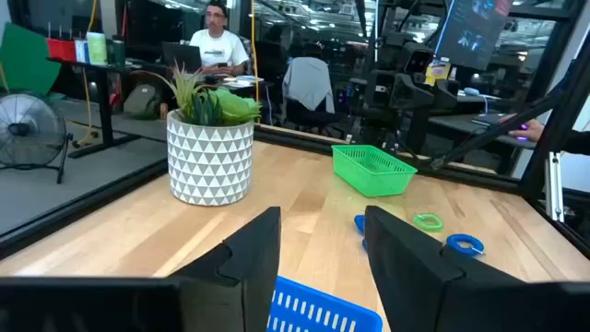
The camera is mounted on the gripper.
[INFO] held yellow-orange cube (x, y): held yellow-orange cube not visible
